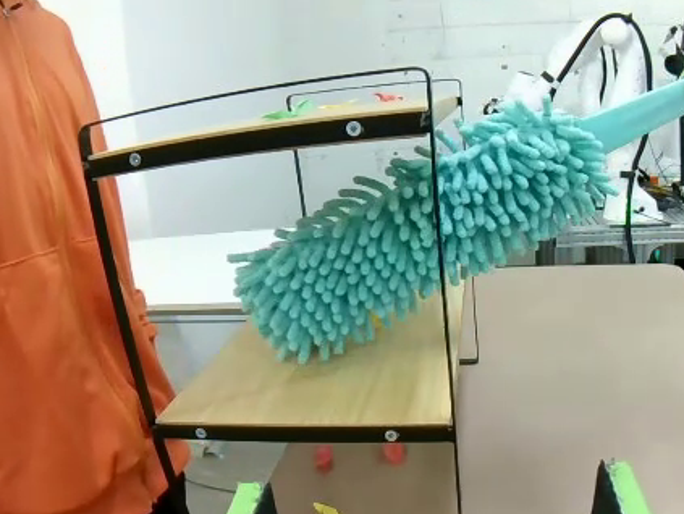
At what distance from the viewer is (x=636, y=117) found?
390mm

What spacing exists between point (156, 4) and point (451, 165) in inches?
79.91

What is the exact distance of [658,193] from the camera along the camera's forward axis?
81.75 inches

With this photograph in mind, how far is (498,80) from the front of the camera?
336.3 cm

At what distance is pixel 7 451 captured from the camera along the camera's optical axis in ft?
1.532

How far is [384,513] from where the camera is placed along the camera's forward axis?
0.483 metres

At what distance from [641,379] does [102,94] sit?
190.9 cm

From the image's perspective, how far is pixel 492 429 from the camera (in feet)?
1.920

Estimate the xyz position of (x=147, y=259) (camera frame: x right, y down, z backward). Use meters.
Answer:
(-0.528, 0.000, -1.540)

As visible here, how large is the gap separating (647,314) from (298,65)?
10.364ft

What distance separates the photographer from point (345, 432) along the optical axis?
0.340m

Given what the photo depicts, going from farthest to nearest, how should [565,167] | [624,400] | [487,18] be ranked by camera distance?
[487,18], [624,400], [565,167]

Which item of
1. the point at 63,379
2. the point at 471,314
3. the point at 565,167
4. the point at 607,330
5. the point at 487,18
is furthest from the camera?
the point at 487,18

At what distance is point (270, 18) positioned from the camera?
11.024 ft

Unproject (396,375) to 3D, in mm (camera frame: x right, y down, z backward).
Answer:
(37, 80, -390)

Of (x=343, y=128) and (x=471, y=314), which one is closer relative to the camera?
(x=343, y=128)

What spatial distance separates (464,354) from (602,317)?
23.9cm

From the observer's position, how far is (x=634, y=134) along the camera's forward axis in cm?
39.4

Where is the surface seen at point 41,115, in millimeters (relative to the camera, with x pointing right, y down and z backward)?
(-301, -146, -525)

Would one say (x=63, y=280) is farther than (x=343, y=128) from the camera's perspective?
Yes

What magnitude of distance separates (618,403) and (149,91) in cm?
191.4

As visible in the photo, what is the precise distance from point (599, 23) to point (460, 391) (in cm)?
155.7

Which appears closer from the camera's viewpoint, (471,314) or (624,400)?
(624,400)
